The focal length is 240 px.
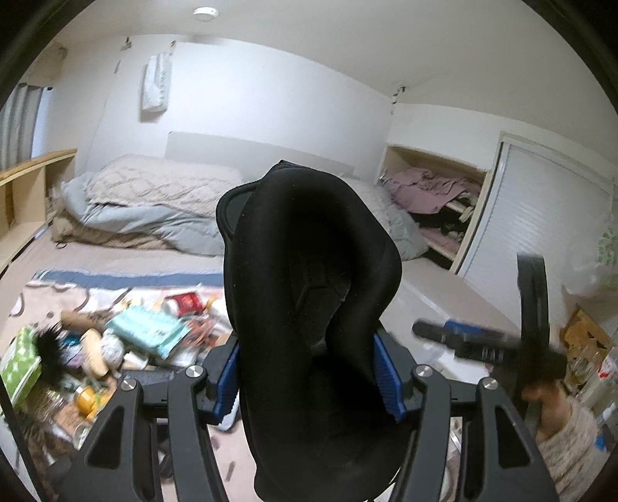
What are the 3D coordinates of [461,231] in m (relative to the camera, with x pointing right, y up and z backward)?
(0.940, 0.205, -1.211)

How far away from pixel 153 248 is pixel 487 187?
151.4 cm

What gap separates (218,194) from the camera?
0.821m

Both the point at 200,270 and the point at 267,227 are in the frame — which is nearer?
the point at 267,227

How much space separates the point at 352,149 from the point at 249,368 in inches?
62.33

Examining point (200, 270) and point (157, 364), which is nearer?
point (157, 364)

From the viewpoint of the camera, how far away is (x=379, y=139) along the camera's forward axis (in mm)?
1454

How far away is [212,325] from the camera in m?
0.467

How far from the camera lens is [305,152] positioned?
130.0cm

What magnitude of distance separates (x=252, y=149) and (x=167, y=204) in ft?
2.075

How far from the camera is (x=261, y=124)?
111.1 centimetres

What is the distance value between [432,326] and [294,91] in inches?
53.85

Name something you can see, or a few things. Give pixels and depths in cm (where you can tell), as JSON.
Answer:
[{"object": "open closet", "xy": [436, 201], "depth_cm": 119.4}, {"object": "green tissue box", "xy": [19, 363]}]

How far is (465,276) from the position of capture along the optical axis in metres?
1.069

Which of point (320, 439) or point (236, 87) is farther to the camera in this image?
point (236, 87)

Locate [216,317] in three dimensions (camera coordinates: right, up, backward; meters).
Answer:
(-0.208, -0.121, -0.509)

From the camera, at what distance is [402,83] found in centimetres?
97.6

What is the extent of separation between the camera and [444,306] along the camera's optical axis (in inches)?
32.17
